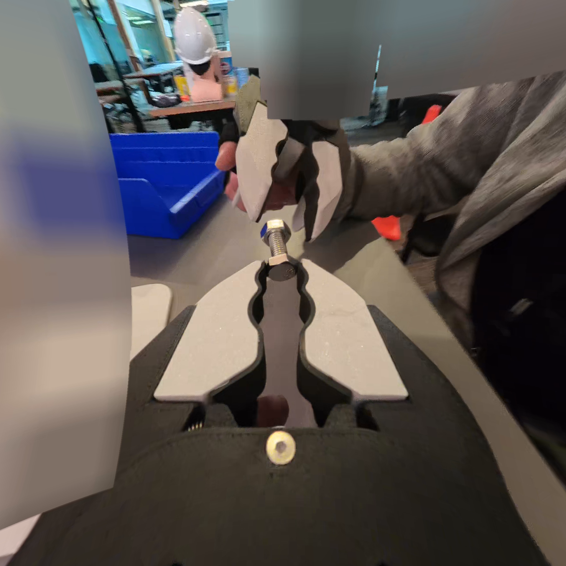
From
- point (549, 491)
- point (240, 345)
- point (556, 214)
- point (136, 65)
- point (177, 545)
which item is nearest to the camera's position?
point (177, 545)

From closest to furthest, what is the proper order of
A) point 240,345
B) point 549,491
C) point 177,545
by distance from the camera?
point 177,545, point 240,345, point 549,491

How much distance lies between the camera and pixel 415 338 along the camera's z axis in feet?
0.766

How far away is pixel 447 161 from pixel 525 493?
0.371 meters

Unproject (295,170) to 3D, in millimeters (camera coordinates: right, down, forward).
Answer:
(12, -104, 219)

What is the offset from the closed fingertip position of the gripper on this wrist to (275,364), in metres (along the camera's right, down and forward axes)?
(-0.007, 0.088, 0.082)

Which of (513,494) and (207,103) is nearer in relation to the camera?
(513,494)

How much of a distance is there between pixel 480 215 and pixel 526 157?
73 millimetres

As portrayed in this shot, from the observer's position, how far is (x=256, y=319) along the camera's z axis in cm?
10.4

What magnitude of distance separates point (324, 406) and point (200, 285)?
0.267 m

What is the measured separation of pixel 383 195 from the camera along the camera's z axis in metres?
0.356

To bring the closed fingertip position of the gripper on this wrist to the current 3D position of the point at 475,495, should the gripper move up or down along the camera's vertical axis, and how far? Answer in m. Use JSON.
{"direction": "down", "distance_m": 0.051}

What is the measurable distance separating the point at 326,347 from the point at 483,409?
0.651 feet

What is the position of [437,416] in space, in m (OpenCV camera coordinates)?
(0.038, 0.033, 0.058)

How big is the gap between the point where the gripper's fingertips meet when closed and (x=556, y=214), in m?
0.264

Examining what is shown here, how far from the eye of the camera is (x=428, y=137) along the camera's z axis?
0.352 metres

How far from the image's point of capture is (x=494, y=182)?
27.2 centimetres

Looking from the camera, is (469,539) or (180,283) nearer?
(469,539)

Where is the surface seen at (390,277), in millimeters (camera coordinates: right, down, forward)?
(133, -7, 294)

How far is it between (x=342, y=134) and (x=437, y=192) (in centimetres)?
26.2

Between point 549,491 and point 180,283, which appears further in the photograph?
point 180,283

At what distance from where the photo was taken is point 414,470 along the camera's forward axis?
4.6 cm

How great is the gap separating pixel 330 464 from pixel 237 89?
2.015 metres

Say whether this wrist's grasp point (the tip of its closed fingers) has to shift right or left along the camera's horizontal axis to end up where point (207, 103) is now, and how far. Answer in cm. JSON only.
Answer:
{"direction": "left", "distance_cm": 44.9}

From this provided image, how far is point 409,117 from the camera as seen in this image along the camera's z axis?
6.861ft

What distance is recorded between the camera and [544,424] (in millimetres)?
220

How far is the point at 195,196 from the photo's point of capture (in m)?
0.379
